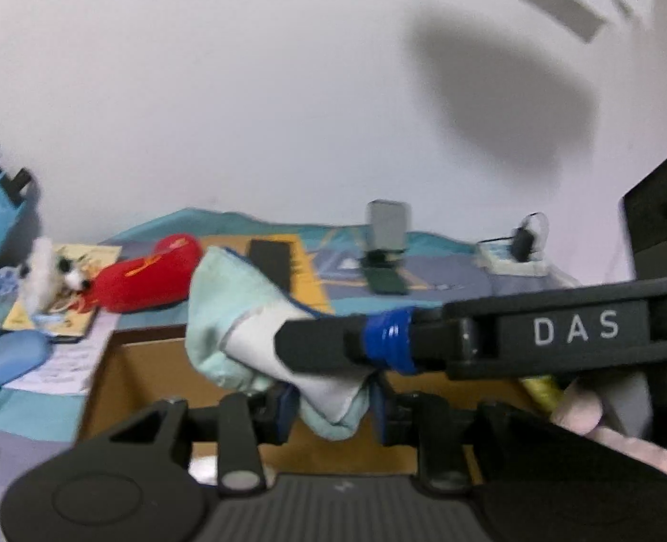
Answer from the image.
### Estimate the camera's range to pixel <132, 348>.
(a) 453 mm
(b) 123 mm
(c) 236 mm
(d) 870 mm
c

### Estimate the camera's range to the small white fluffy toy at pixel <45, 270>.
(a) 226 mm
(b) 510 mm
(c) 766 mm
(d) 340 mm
d

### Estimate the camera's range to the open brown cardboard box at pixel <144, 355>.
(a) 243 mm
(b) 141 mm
a

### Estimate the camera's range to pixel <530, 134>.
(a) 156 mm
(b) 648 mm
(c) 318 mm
b

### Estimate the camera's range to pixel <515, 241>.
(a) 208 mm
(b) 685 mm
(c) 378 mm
b

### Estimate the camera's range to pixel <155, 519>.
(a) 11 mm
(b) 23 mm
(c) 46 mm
c

